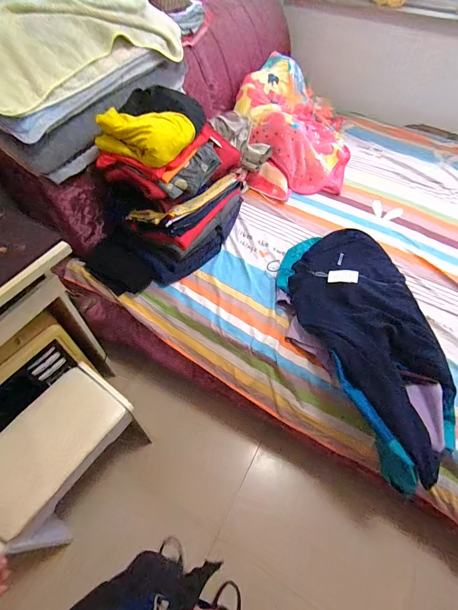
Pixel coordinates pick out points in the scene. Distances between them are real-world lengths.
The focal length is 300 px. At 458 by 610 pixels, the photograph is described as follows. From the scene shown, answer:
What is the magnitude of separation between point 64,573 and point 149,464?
0.36m

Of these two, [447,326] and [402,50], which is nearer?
[447,326]

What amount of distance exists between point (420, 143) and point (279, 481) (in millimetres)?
1779

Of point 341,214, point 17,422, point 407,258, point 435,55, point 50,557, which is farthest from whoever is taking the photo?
point 435,55

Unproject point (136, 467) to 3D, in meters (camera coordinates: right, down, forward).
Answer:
(-0.328, 0.580, 1.078)

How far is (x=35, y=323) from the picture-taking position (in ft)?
2.75

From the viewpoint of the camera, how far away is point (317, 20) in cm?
171.9

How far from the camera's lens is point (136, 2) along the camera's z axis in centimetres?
101.4

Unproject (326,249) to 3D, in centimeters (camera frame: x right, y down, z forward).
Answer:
(33.8, -19.4, 105.3)

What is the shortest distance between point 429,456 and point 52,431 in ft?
3.11

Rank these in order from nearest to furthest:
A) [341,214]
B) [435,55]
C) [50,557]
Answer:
1. [50,557]
2. [341,214]
3. [435,55]

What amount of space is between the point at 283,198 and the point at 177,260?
2.065ft

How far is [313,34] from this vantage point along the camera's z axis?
177.6 cm

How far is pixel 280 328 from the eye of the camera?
98.2 centimetres

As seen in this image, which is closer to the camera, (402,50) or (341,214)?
(341,214)

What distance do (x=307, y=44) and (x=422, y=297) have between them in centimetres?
172.2

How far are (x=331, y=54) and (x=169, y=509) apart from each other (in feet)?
8.09

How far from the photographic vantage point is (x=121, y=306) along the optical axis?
1064 mm

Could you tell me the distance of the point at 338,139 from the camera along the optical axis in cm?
159.4

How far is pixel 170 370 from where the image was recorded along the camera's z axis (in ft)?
3.73

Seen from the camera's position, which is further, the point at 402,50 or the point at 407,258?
the point at 402,50

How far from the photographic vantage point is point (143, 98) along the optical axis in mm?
938

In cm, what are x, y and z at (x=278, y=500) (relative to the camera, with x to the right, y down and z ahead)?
(17.6, 69.2, 106.9)
